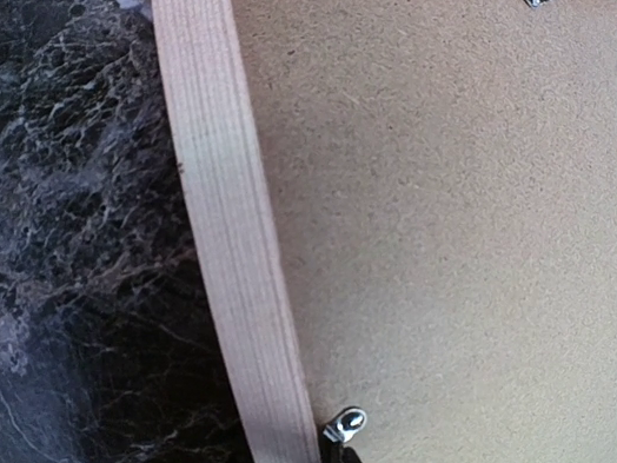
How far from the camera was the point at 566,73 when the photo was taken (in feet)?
0.357

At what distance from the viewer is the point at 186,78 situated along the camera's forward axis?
75mm

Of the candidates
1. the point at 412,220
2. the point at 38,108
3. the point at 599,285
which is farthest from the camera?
the point at 599,285

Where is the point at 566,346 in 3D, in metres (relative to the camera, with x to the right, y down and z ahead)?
(0.092, 0.039, 0.120)

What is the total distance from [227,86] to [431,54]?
0.055 m

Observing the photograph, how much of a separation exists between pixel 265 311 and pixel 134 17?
7.3 centimetres

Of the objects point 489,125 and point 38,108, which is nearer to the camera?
point 38,108

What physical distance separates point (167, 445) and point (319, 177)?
3.14 inches

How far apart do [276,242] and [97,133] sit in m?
0.047

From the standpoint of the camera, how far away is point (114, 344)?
85 millimetres

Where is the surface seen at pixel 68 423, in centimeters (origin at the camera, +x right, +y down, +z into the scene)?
(-6.2, 4.9, 8.3)

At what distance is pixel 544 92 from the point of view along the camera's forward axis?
10.7 cm

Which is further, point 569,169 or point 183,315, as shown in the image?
point 569,169

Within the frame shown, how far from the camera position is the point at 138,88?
0.081 m

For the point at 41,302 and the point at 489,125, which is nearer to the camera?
the point at 41,302

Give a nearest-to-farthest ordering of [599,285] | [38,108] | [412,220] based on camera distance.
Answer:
[38,108]
[412,220]
[599,285]

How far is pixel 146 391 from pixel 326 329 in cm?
4.8

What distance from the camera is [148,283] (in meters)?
0.087

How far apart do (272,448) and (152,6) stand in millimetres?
101

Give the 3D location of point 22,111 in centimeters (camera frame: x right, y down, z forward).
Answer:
(-6.4, -2.8, 7.3)

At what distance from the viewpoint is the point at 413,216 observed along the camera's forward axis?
0.324 feet

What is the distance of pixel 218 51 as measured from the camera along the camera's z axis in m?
0.077

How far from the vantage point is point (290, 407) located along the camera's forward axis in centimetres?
8.3
